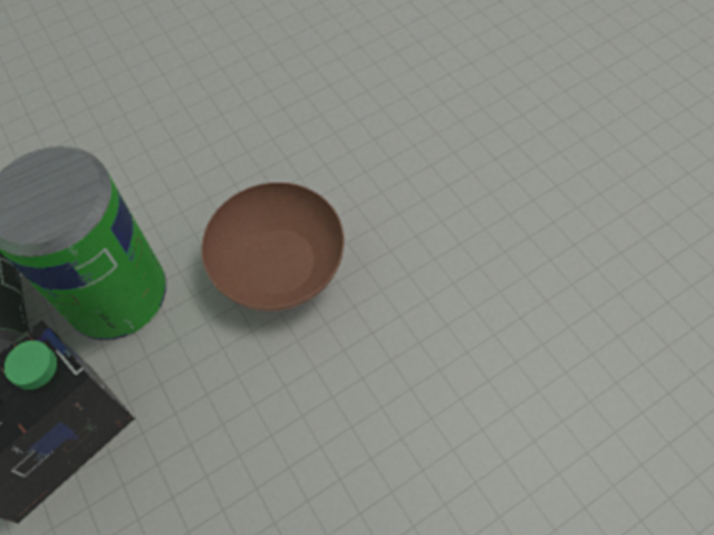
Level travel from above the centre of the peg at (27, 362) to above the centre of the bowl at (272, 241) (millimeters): 145
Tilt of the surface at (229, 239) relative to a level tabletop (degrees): 43
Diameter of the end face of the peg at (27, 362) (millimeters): 22
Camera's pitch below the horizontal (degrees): 63
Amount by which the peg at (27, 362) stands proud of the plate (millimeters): 8
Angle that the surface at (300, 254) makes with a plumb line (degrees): 90
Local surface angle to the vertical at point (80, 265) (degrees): 0
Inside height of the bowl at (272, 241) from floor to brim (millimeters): 27
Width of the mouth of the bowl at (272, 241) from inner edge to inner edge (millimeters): 88
